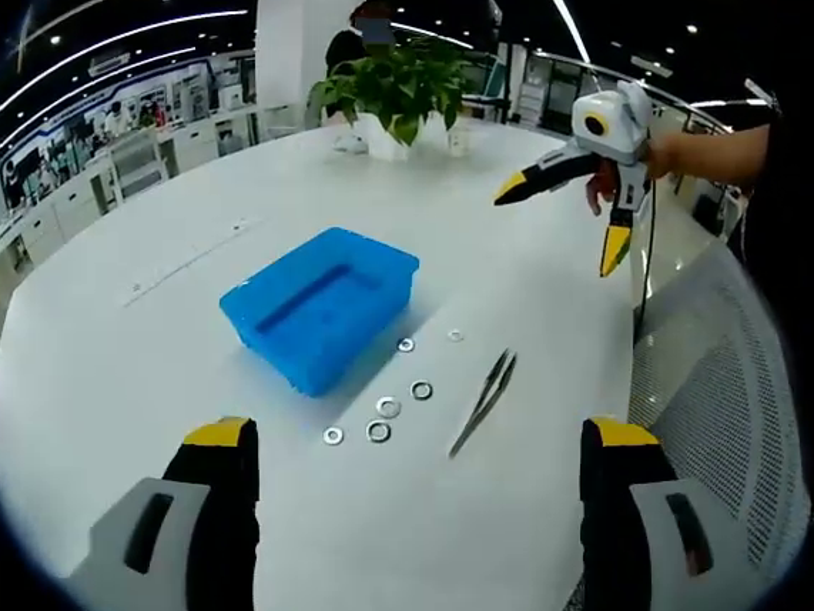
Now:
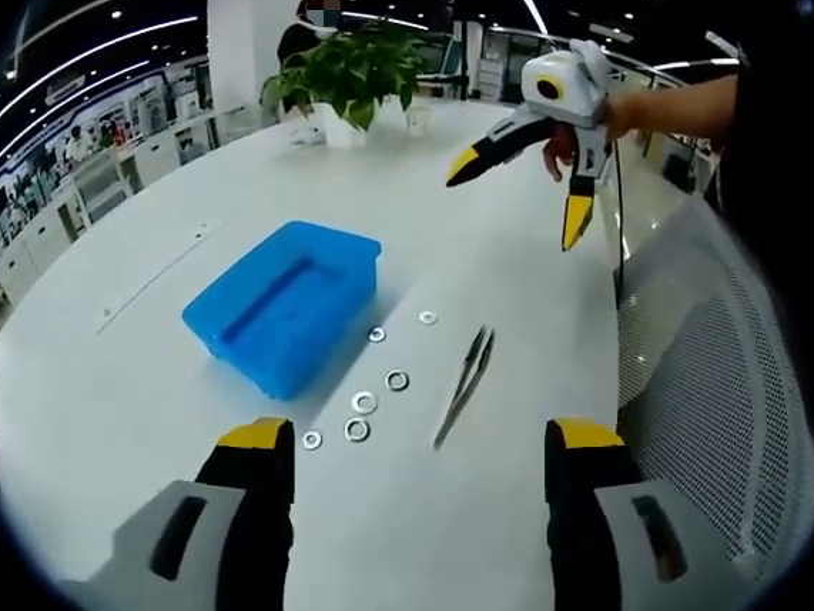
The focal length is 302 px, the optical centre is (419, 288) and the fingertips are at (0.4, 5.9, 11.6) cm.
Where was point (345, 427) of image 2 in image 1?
[367, 428]
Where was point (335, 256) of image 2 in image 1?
[373, 265]
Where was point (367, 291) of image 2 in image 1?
[400, 303]
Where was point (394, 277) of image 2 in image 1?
[427, 292]
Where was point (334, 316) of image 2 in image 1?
[367, 322]
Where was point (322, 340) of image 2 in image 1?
[354, 344]
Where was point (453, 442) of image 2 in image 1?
[469, 453]
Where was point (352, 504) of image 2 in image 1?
[365, 501]
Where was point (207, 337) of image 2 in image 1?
[241, 327]
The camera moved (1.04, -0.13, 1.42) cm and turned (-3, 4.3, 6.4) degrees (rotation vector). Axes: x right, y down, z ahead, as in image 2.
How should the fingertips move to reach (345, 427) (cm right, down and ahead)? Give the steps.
Same point in image 1: (367, 428)
Lens distortion: too large to triangulate
Depth: about 20.3 cm
Right of the camera: about -5.5 cm
Down from the camera: about 10.3 cm
Offset = (right, down, depth) - fingertips = (-5.5, 10.3, 20.3) - (0.4, 5.9, 11.6) = (-5.9, 4.4, 8.7) cm
Would closing now pinch that exact spot? no
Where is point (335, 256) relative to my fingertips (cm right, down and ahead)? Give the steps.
Same point in image 1: (373, 265)
Lens distortion: too large to triangulate
Depth: about 31.1 cm
Right of the camera: about -8.8 cm
Down from the camera: about -3.4 cm
Offset = (right, down, depth) - fingertips = (-8.8, -3.4, 31.1) - (0.4, 5.9, 11.6) = (-9.2, -9.3, 19.5) cm
Would closing now pinch that exact spot? no
